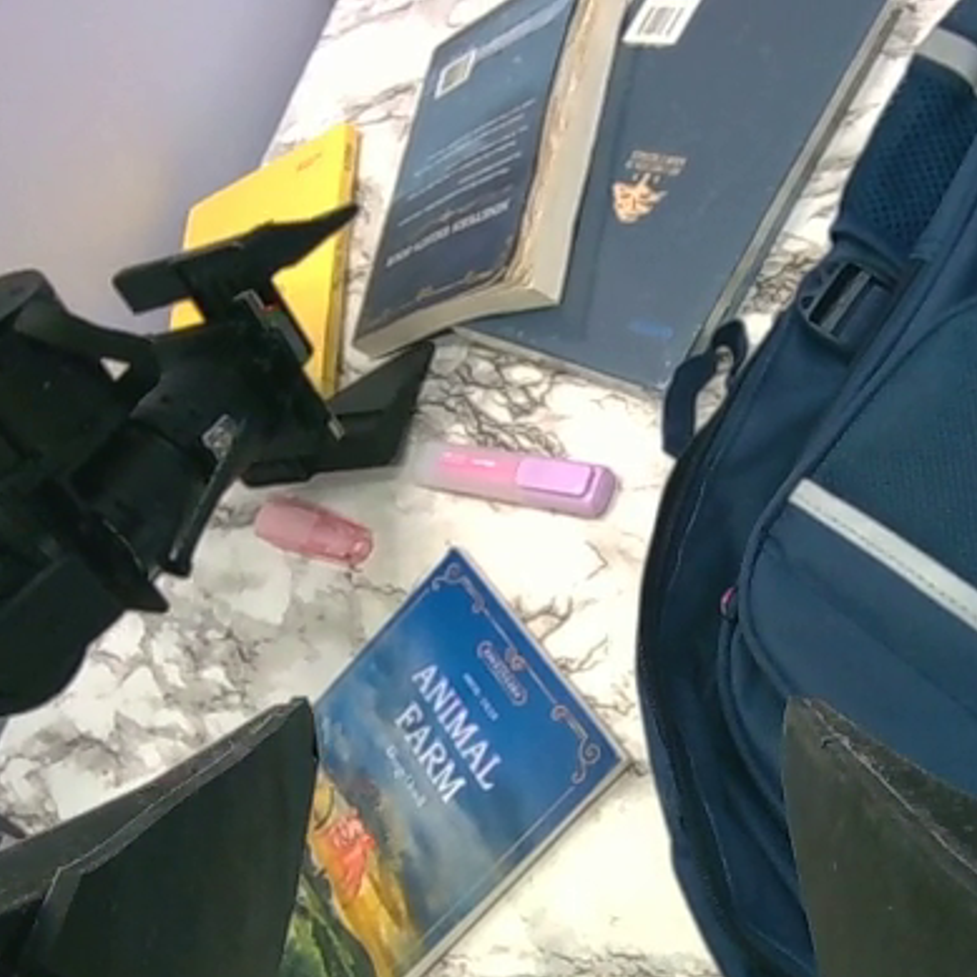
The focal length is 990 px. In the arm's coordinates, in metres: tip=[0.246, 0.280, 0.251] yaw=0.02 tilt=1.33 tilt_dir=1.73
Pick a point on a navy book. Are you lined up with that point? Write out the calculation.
Navy book: at (734, 84)
Where the gripper would land if lowered straight down: (840, 865)
Offset right in the picture ≈ -0.018 m
Offset up in the picture ≈ 0.368 m
Picture right, in the arm's axes = (cos(yaw), sin(yaw)) = (cos(0.02), sin(0.02)) = (1.000, 0.020)
Picture up, in the arm's axes = (-sin(yaw), cos(yaw)) = (-0.020, 1.000)
Move = offset right × picture right + offset up × picture up = -0.018 × (1.000, 0.020) + 0.368 × (-0.020, 1.000) = (-0.025, 0.368) m
Target = tip + move = (0.246, 0.280) + (-0.025, 0.368) = (0.221, 0.648) m
Length of the move = √((-0.025)² + 0.368²) = 0.369 m
Lined up (within 0.02 m)? 0.369 ≥ 0.02, so no
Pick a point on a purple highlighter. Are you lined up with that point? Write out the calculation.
Purple highlighter: at (533, 480)
Where the gripper would land if lowered straight down: (840, 865)
Offset right in the picture ≈ -0.137 m
Offset up in the picture ≈ 0.194 m
Picture right, in the arm's axes = (cos(yaw), sin(yaw)) = (cos(0.02), sin(0.02)) = (1.000, 0.020)
Picture up, in the arm's axes = (-sin(yaw), cos(yaw)) = (-0.020, 1.000)
Move = offset right × picture right + offset up × picture up = -0.137 × (1.000, 0.020) + 0.194 × (-0.020, 1.000) = (-0.141, 0.191) m
Target = tip + move = (0.246, 0.280) + (-0.141, 0.191) = (0.105, 0.471) m
Length of the move = √((-0.141)² + 0.191²) = 0.237 m
Lined up (within 0.02 m)? 0.237 ≥ 0.02, so no
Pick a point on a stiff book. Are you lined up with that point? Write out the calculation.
Stiff book: at (460, 754)
Where the gripper would land if lowered straight down: (840, 865)
Offset right in the picture ≈ -0.183 m
Offset up in the picture ≈ 0.075 m
Picture right, in the arm's axes = (cos(yaw), sin(yaw)) = (cos(0.02), sin(0.02)) = (1.000, 0.020)
Picture up, in the arm's axes = (-sin(yaw), cos(yaw)) = (-0.020, 1.000)
Move = offset right × picture right + offset up × picture up = -0.183 × (1.000, 0.020) + 0.075 × (-0.020, 1.000) = (-0.184, 0.071) m
Target = tip + move = (0.246, 0.280) + (-0.184, 0.071) = (0.062, 0.351) m
Length of the move = √((-0.184)² + 0.071²) = 0.197 m
Lined up (within 0.02 m)? 0.197 ≥ 0.02, so no
